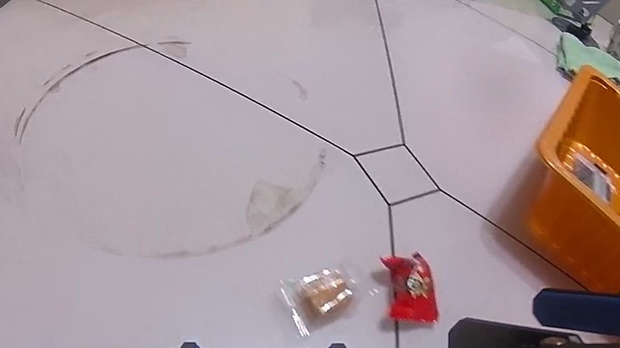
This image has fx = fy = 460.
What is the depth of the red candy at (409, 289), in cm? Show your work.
Real size ≈ 3.4 cm
Endpoints: (405, 257), (414, 321)
Apparent size = √((414 − 405)² + (321 − 257)²) = 65 px
Depth = focal length × real size / apparent size = 460 × 3.4 / 65 = 24.1 cm
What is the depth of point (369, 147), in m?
0.312
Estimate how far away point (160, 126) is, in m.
0.300
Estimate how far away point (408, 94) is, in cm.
35.8
